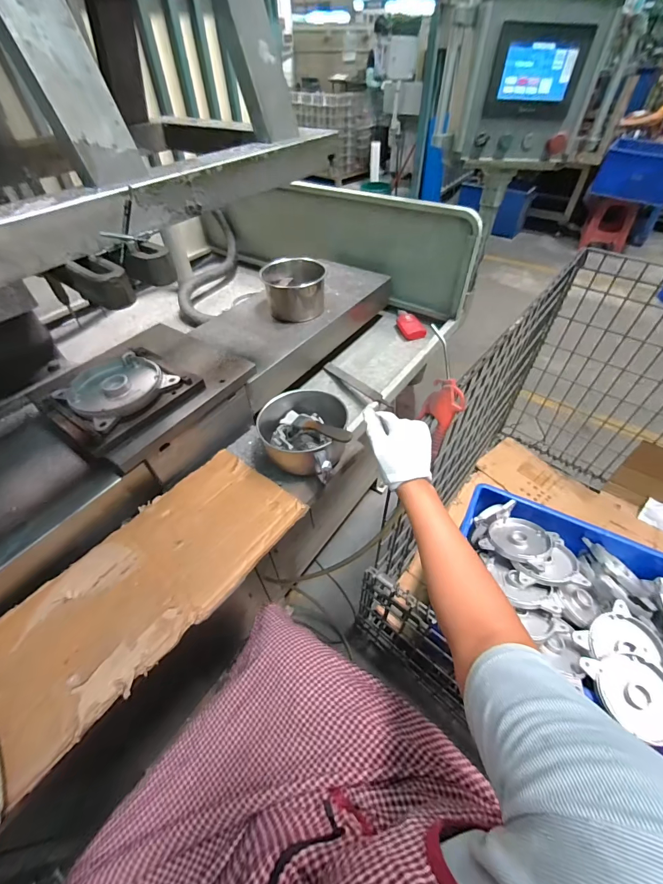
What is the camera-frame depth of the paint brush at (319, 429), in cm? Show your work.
Edge pixels: (294, 420), (351, 439)
Physical span across the line of sight ≈ 9.4 cm
Span in pixels = sqrt((351 - 294)^2 + (439 - 420)^2) = 60 px
Focal length ≈ 360 px
Distance = focal length * physical span / span in pixels = 360 * 9.4 / 60 = 56.4 cm
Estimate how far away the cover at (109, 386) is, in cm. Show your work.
Edge pixels: (52, 396), (181, 380)
Physical span across the line of sight ≈ 21.6 cm
Span in pixels = sqrt((181 - 52)^2 + (396 - 380)^2) = 130 px
Distance = focal length * physical span / span in pixels = 360 * 21.6 / 130 = 59.8 cm
